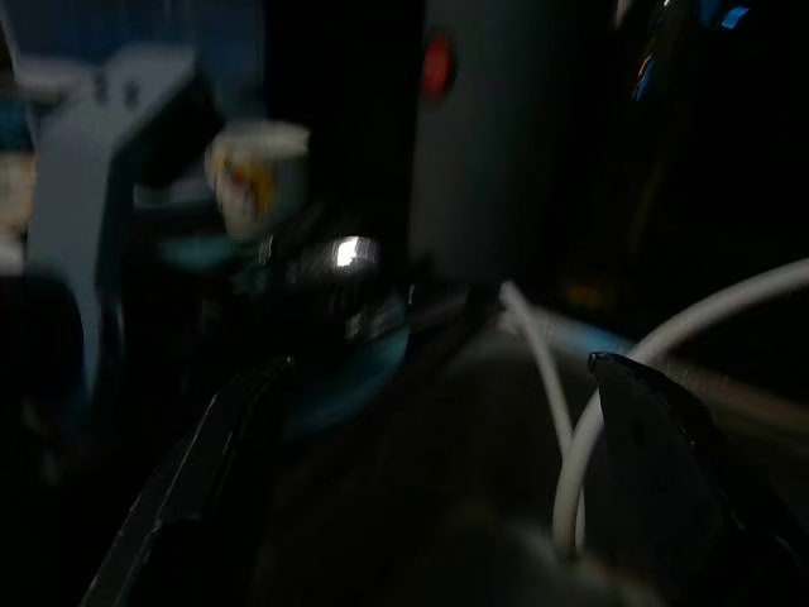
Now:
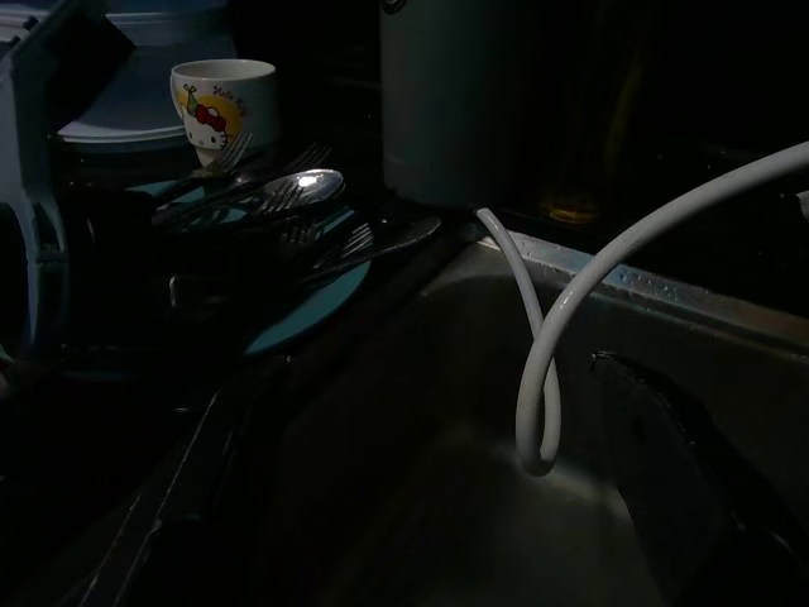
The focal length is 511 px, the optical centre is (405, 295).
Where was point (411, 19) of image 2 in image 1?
[452, 109]
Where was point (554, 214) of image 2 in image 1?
[574, 291]
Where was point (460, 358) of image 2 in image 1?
[478, 434]
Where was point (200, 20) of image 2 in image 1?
[239, 90]
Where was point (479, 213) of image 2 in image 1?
[503, 286]
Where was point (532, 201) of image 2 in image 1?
[552, 282]
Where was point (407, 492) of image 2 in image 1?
[416, 573]
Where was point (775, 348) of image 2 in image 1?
[796, 443]
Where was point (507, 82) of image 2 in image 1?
[538, 172]
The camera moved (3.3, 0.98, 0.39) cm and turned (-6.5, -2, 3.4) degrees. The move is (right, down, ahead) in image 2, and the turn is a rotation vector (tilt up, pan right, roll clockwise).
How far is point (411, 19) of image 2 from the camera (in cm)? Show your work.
Same point in image 1: (452, 109)
Lens distortion: small
With the camera's turn undone = (452, 109) rotated by (6.5, 2, -3.4) degrees = (459, 36)
Shift in x = 459 - 411 = 48 px
Pixels from centre = 459 - 405 = 54 px
Depth = (focal length * move right - pixels from centre * move ahead) / shift = (511 * 3.3 - 54 * 0.39) / 48 = (1686.3 - 21.06) / 48 = 1665.24 / 48 = 34.7 cm
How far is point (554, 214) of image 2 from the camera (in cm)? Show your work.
Same point in image 1: (574, 291)
Lens distortion: small
With the camera's turn undone = (574, 291) rotated by (6.5, 2, -3.4) degrees = (593, 222)
Shift in x = 593 - 554 = 39 px
Pixels from centre = 593 - 405 = 188 px
Depth = (focal length * move right - pixels from centre * move ahead) / shift = (511 * 3.3 - 188 * 0.39) / 39 = (1686.3 - 73.32) / 39 = 1612.98 / 39 = 41.4 cm
